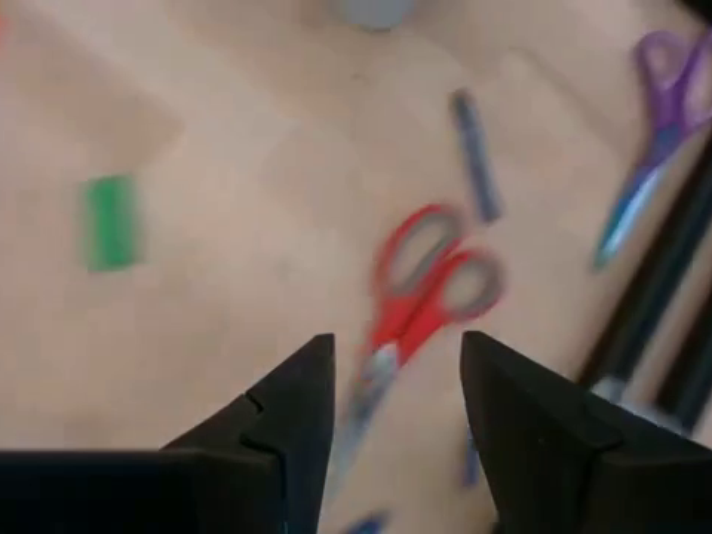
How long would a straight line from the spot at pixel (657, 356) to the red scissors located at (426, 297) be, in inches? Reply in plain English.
Straight-line distance, the spot at pixel (657, 356) to the red scissors located at (426, 297): 6.7 in.
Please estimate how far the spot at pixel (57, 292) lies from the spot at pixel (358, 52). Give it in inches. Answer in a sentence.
Taking depth into account, the spot at pixel (57, 292) and the spot at pixel (358, 52) are 8.8 in apart.
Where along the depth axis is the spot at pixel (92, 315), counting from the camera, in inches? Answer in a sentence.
The image puts the spot at pixel (92, 315) at a depth of 9.8 in.
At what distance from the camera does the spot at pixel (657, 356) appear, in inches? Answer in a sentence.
The camera sees the spot at pixel (657, 356) at a depth of 12.7 in.
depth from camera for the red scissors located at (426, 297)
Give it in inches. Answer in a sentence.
The distance from the camera to the red scissors located at (426, 297) is 11.4 in.
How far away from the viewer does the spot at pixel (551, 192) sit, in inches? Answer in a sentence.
The distance between the lens and the spot at pixel (551, 192) is 12.8 in.
